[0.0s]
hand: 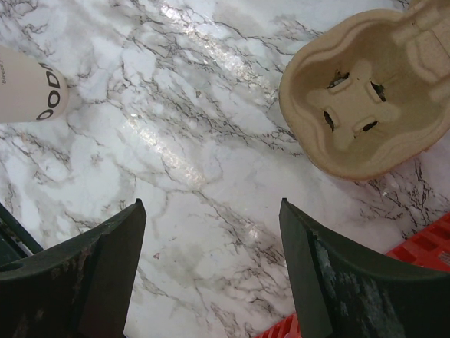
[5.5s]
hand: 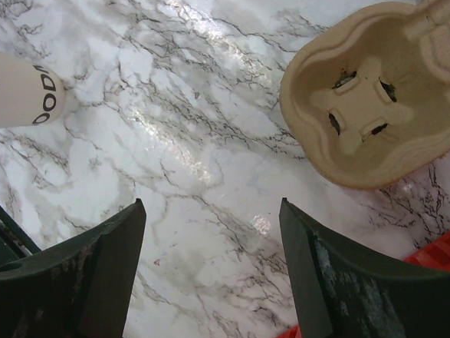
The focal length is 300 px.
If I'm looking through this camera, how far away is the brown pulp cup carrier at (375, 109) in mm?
Roughly 226 millimeters.
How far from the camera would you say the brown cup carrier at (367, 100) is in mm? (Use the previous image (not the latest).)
The camera is 244 millimeters from the brown cup carrier at (367, 100).
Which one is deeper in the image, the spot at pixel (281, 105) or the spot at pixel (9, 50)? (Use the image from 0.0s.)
That's the spot at pixel (9, 50).
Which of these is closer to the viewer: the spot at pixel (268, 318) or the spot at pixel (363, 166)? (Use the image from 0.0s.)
The spot at pixel (363, 166) is the nearer one.
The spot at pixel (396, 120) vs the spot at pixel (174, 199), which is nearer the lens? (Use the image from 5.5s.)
That would be the spot at pixel (396, 120).
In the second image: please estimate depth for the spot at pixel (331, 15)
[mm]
Its depth is about 255 millimeters.
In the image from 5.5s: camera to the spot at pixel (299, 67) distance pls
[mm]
Depth: 198 millimeters.
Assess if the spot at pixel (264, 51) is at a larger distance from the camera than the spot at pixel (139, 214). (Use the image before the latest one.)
yep
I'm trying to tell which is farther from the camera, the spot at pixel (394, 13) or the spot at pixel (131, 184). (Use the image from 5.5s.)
It's the spot at pixel (131, 184).
